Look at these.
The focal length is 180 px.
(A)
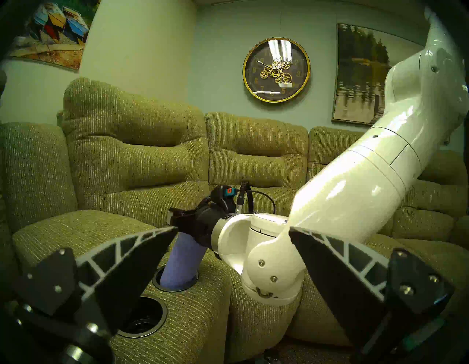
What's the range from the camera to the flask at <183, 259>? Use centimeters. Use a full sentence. In this image, the depth of the flask at <183, 259> is roughly 35.7 cm.
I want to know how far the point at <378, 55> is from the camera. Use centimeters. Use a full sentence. Measured from the camera, the point at <378, 55> is 120.0 cm away.
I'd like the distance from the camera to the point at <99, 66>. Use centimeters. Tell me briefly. The point at <99, 66> sits 89.2 cm from the camera.
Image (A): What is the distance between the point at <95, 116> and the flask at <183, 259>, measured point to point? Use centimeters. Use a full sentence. The flask at <183, 259> lies at a distance from the point at <95, 116> of about 64.6 cm.
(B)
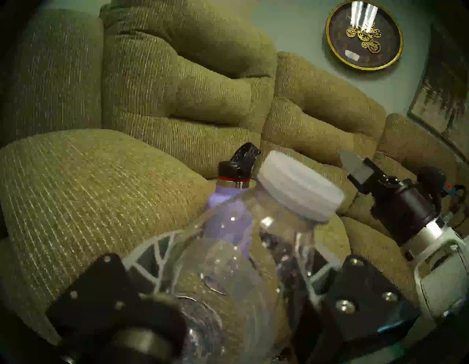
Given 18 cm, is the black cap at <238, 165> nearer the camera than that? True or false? false
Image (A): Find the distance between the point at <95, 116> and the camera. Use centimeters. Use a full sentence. The point at <95, 116> lies at roughly 60.9 cm from the camera.
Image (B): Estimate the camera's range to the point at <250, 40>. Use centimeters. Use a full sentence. From the lens, the point at <250, 40> is about 63.8 cm away.
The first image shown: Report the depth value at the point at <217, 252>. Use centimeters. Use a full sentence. Relative to the camera, the point at <217, 252> sits at a depth of 25.3 cm.
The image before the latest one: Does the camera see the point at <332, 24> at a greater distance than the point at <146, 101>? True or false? true
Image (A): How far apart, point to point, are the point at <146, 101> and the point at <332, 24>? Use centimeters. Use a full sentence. The 3D distance between the point at <146, 101> and the point at <332, 24> comes to 173.2 cm.
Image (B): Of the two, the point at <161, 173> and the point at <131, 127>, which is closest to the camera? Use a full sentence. Of the point at <161, 173> and the point at <131, 127>, the camera is closer to the point at <161, 173>.
